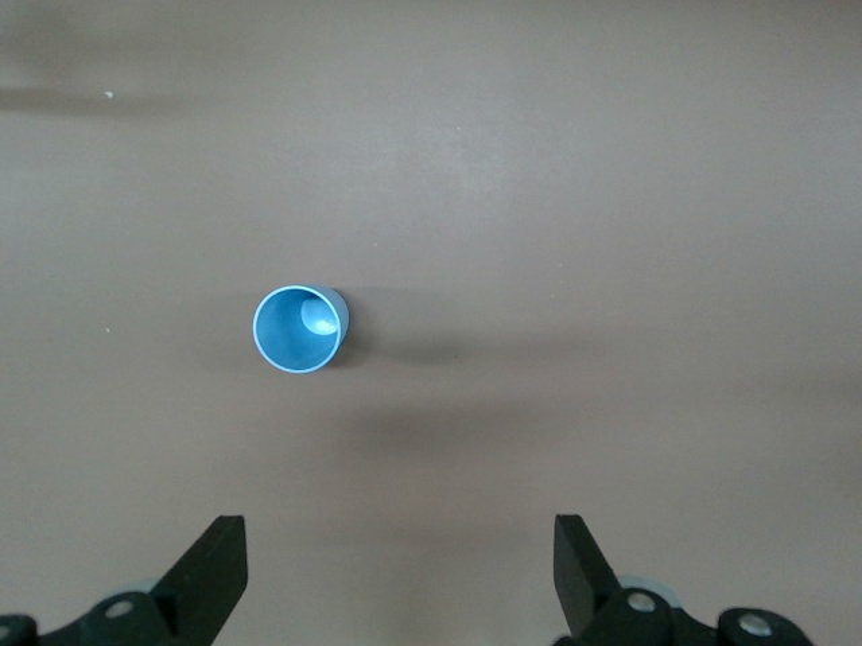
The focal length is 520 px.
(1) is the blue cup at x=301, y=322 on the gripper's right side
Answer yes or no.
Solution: no
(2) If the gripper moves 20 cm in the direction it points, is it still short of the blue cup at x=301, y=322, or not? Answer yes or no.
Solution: yes
